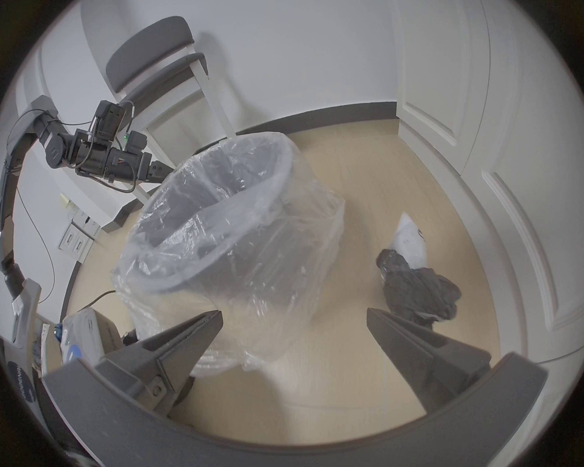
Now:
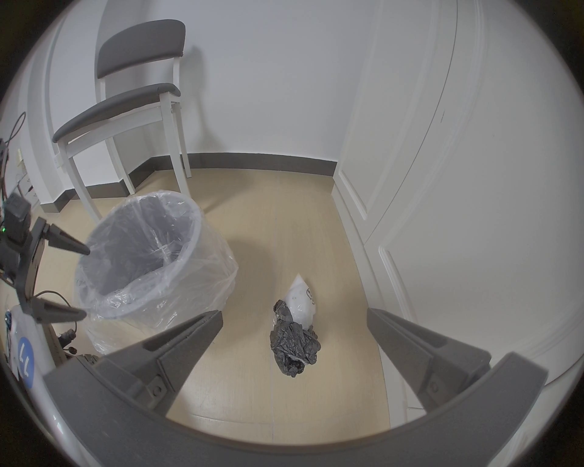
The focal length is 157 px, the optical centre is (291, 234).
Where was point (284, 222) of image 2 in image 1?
[359, 170]
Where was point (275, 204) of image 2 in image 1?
[342, 155]
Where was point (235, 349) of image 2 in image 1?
[337, 318]
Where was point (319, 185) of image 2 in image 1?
[382, 129]
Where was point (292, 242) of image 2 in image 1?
[375, 188]
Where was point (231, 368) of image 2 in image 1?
[334, 342]
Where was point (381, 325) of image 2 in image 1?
on the gripper
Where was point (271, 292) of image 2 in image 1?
[367, 247]
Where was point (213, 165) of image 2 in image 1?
hidden
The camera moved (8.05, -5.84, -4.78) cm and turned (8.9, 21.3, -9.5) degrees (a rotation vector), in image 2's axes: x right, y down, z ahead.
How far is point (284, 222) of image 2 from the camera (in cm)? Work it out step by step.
In image 1: (359, 170)
Lens distortion: too large to triangulate
Depth by eye: about 57.1 cm
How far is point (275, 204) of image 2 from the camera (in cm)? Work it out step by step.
In image 1: (342, 155)
Lens distortion: too large to triangulate
Depth by eye: about 63.9 cm
